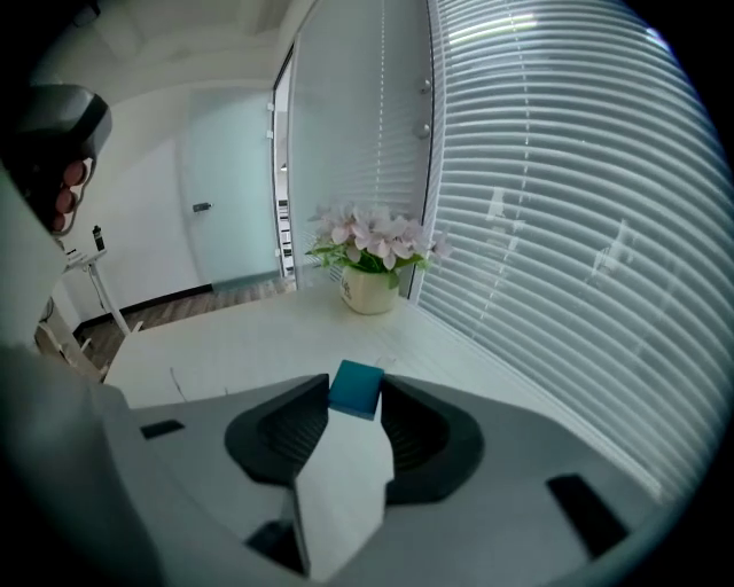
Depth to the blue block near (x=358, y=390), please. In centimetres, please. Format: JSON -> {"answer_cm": 9.6}
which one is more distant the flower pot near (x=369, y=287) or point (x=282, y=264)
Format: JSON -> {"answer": "point (x=282, y=264)"}
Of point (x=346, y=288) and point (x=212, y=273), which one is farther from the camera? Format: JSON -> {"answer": "point (x=212, y=273)"}
